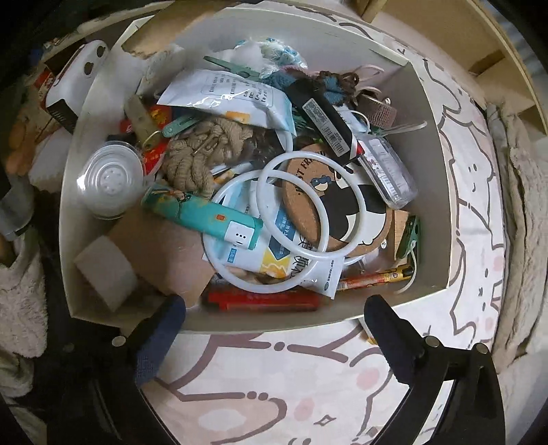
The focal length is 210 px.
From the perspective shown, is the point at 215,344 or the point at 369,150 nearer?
the point at 369,150

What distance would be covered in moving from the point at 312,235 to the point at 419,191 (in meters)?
0.138

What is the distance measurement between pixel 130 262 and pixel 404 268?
0.199 m

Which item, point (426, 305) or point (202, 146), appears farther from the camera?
point (426, 305)

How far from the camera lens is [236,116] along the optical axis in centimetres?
12.1

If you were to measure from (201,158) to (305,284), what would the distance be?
108 mm

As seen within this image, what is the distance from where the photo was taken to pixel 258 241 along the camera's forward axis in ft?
0.441

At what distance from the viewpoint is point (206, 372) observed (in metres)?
0.197

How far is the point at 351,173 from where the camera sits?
159 mm

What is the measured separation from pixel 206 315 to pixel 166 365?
5.80 inches

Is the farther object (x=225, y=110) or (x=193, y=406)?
(x=193, y=406)

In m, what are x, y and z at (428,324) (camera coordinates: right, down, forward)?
(0.266, 0.156, 0.275)

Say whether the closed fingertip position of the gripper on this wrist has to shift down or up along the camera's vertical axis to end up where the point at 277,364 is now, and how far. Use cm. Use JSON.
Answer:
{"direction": "down", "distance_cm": 11.5}

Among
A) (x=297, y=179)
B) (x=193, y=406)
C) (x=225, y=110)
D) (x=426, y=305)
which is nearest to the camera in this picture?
(x=225, y=110)

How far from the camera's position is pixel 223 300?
130 millimetres

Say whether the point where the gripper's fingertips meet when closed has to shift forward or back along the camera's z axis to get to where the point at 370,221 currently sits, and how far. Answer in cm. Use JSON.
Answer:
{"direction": "forward", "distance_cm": 2.1}

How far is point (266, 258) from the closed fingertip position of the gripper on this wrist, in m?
0.023

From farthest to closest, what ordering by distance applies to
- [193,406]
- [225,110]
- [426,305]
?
[426,305]
[193,406]
[225,110]

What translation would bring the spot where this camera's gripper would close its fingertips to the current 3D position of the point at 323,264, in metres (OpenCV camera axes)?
(0.031, -0.017, 0.010)

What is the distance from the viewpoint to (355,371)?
23.8 cm

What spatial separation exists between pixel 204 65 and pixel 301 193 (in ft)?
0.449

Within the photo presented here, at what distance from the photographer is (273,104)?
12.2 cm

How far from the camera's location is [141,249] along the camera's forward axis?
111 mm

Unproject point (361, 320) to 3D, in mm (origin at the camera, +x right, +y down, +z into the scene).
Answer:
(106, 106, 233)

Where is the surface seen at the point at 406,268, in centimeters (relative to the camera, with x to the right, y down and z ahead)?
(10.7, 2.7, 14.9)

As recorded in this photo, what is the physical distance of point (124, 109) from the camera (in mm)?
135

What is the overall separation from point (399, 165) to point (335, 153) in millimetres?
76
